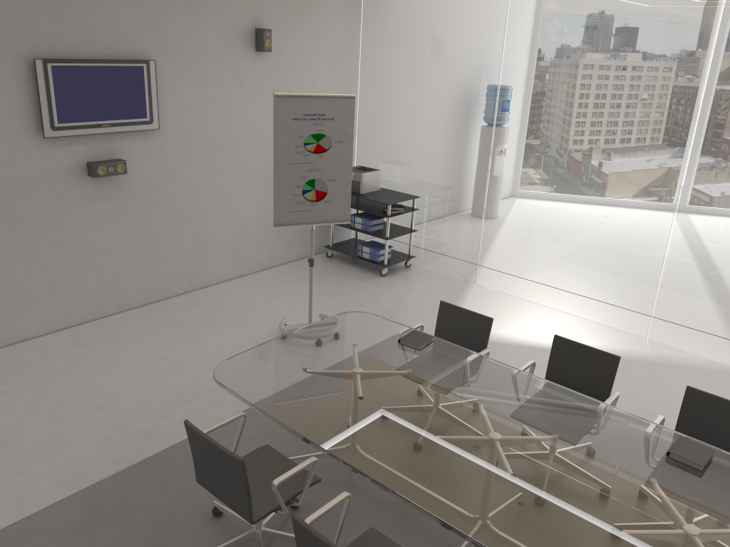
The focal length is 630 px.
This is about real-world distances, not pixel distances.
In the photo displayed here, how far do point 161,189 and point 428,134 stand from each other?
2931mm

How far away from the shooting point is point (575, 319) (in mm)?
6278

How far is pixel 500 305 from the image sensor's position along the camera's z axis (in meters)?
6.53

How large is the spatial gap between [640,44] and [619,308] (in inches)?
93.9

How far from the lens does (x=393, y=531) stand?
3.44m

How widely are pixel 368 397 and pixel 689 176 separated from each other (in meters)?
3.71

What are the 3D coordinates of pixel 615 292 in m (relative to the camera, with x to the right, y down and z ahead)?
(2.39, 0.18, 6.03)

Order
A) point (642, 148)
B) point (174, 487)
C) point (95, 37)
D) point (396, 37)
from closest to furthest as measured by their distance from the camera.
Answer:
point (174, 487), point (95, 37), point (642, 148), point (396, 37)

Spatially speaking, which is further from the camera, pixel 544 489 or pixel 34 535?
pixel 34 535

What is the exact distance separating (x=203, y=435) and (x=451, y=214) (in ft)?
15.6

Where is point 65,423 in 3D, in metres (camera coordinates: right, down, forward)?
(-2.00, 1.00, 4.23)

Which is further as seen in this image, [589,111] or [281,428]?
[589,111]

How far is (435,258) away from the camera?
735 centimetres

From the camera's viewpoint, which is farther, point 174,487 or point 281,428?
point 281,428

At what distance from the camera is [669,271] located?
566cm

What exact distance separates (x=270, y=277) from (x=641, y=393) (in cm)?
388

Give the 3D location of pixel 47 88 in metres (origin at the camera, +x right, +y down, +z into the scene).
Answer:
(-2.43, -1.42, 4.84)

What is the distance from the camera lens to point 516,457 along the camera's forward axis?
2.93m

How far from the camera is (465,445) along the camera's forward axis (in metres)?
3.00

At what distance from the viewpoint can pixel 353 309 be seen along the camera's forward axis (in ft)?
20.5

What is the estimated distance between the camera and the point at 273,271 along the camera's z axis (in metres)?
7.12

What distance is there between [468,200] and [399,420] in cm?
412

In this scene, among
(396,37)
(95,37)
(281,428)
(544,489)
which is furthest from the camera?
(396,37)
